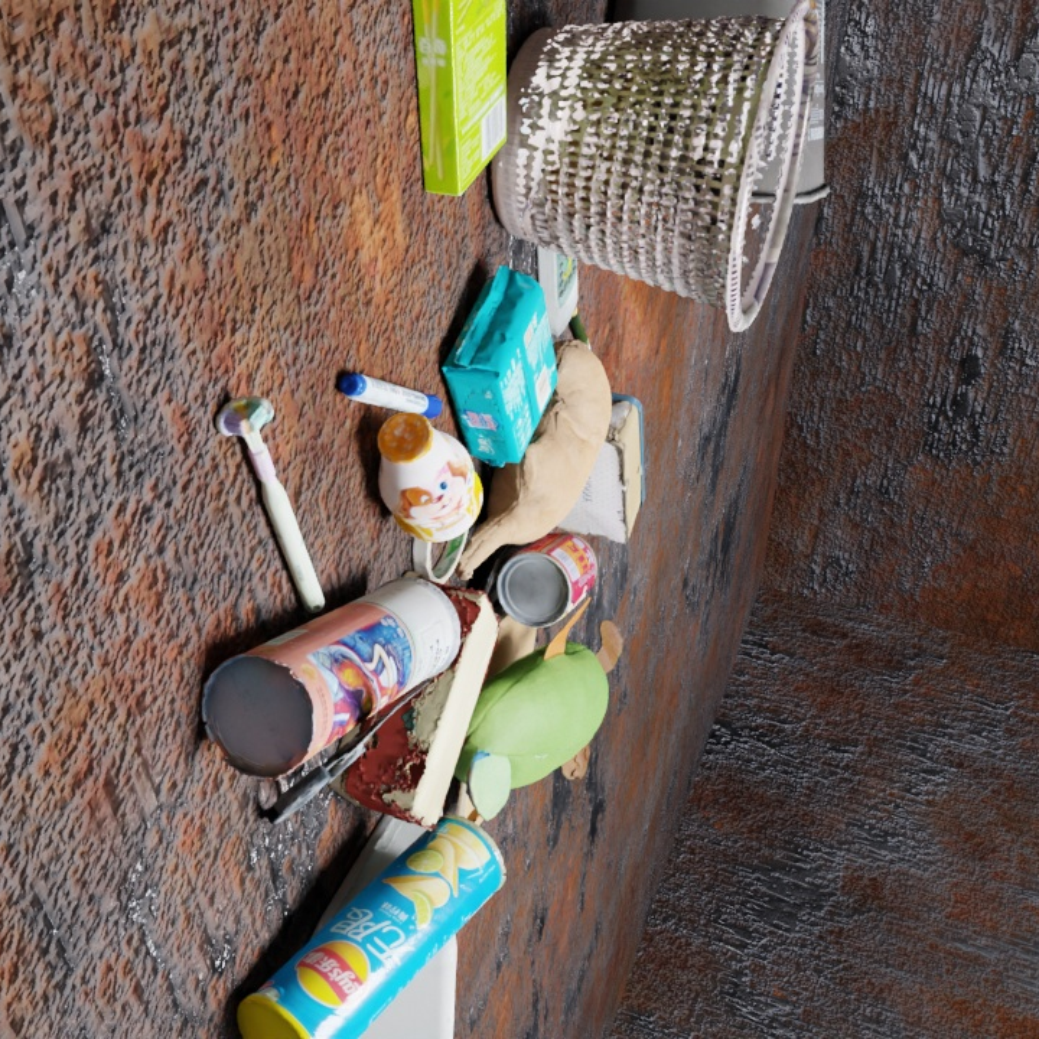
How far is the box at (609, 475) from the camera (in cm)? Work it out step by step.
Edge pixels: (635, 397), (578, 534)
True size ≈ 14.1 cm
Size in the image = √((635 − 578)² + (534 − 397)²) = 148 px
Focal length ≈ 1320 px
Depth = focal length × true size / size in the image = 1320 × 14.1 / 148 = 125.8 cm
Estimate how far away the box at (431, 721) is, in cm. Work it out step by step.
Edge pixels: (456, 587), (386, 814)
True size ≈ 17.1 cm
Size in the image = √((456 − 386)² + (814 − 587)²) = 238 px
Depth = focal length × true size / size in the image = 1320 × 17.1 / 238 = 94.8 cm
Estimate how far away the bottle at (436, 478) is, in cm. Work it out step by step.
Edge pixels: (420, 415), (420, 541)
True size ≈ 8.2 cm
Size in the image = 541 − 415 = 126 px
Depth = focal length × true size / size in the image = 1320 × 8.2 / 126 = 85.9 cm
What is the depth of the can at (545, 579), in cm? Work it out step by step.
Edge pixels: (501, 611), (588, 544)
True size ≈ 9.5 cm
Size in the image = √((588 − 501)² + (611 − 544)²) = 110 px
Depth = focal length × true size / size in the image = 1320 × 9.5 / 110 = 114.0 cm
